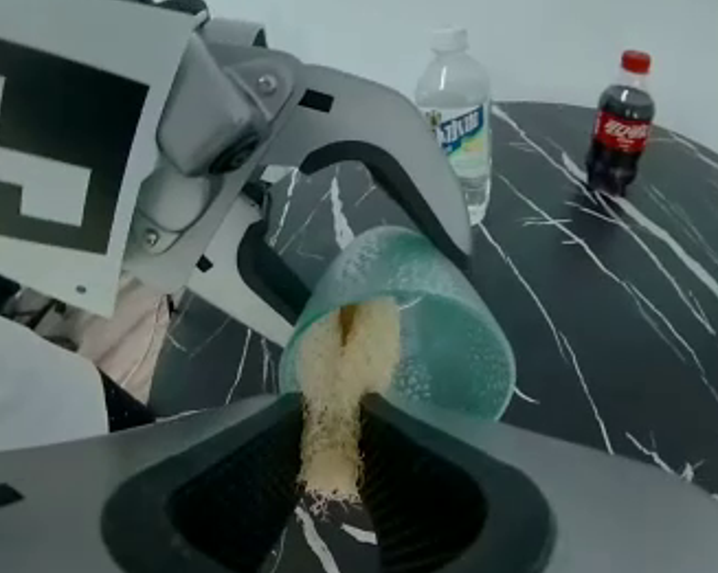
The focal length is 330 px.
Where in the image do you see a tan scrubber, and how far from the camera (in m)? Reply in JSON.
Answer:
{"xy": [341, 365], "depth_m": 0.118}

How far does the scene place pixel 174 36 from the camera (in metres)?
0.056

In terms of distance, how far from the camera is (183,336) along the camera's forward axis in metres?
0.331

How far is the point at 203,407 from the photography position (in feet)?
0.910

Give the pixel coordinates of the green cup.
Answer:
[429, 332]

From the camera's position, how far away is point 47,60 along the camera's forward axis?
0.144 ft

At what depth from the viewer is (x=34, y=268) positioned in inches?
2.88

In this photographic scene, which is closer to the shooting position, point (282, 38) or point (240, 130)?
point (240, 130)

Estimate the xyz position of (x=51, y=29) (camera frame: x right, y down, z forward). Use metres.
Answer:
(-0.065, -0.052, 0.040)

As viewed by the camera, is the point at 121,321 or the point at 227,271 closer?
the point at 227,271

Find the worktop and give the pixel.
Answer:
(683, 308)

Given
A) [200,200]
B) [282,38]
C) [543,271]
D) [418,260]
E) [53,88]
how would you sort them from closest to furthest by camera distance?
1. [53,88]
2. [200,200]
3. [418,260]
4. [543,271]
5. [282,38]

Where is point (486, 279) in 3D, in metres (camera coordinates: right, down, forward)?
(0.120, -0.004, 0.307)

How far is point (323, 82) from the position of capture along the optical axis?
0.099 m

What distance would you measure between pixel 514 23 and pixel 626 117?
45.5cm

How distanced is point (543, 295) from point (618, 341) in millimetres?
75

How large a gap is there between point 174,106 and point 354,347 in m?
0.097

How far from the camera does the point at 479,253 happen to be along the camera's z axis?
327mm

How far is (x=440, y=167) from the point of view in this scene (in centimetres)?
12.2

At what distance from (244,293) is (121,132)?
84mm
